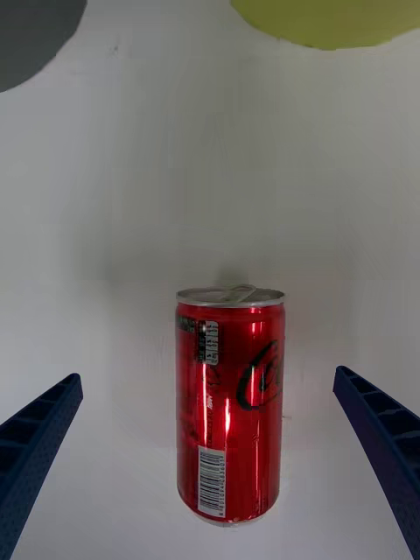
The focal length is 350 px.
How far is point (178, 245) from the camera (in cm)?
19.1
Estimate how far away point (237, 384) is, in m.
0.14
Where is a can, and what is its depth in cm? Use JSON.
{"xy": [229, 402], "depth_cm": 14.3}
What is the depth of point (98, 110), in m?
0.19
